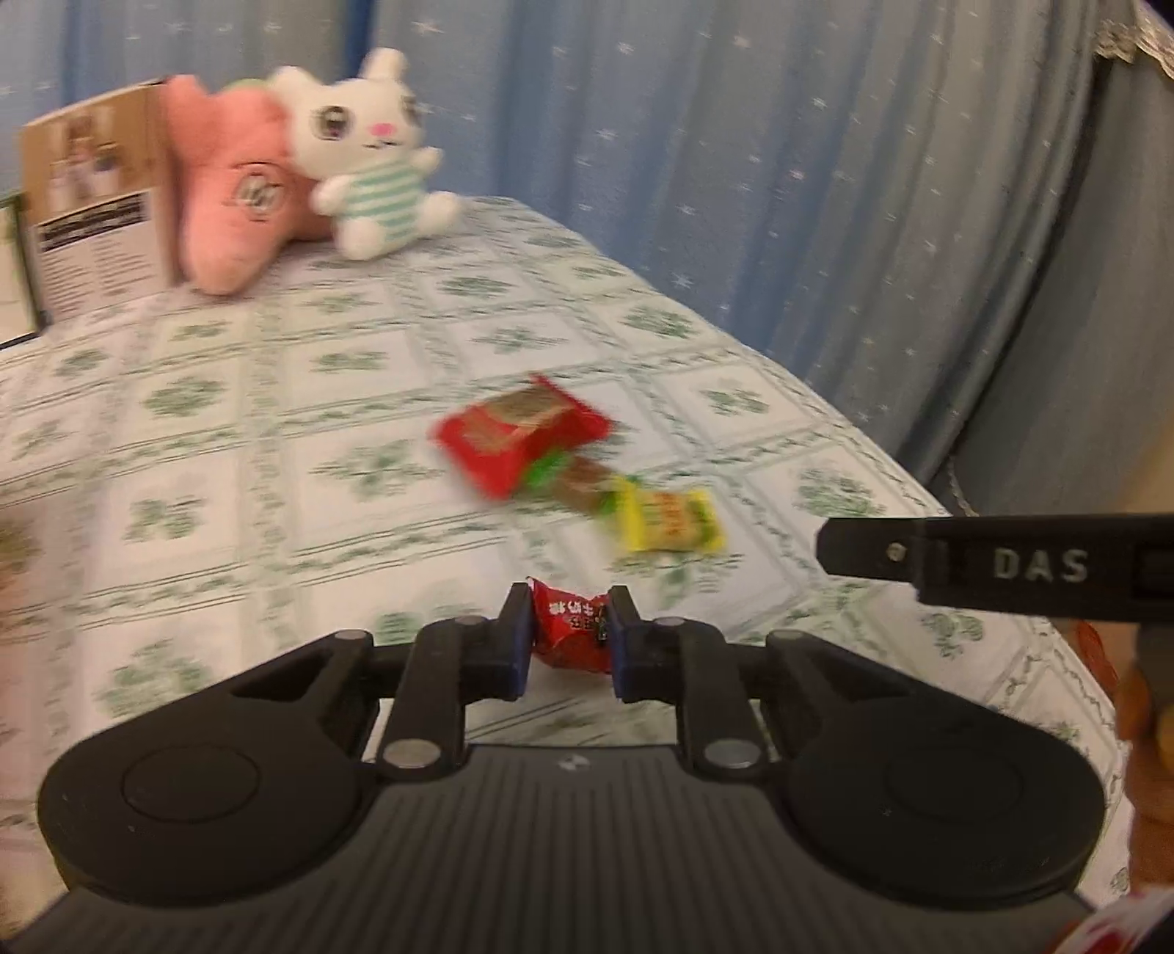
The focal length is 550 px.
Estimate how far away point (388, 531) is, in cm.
20.6
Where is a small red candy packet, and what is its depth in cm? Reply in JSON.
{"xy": [572, 641], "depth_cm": 13.6}
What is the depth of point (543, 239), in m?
0.489
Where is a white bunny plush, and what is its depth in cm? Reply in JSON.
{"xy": [356, 133], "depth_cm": 34.3}
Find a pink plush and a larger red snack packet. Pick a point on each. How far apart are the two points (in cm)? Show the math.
Pink plush: pixel (246, 200), depth ≈ 34.6 cm
Larger red snack packet: pixel (495, 439), depth ≈ 22.4 cm
Gap across the image ≈ 30.6 cm
Depth gap = 34.6 - 22.4 = 12.2 cm
Straight-line distance = √(gap across the image² + depth gap²) = √(30.6² + 12.2²) = 32.9 cm
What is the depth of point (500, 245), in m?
0.463
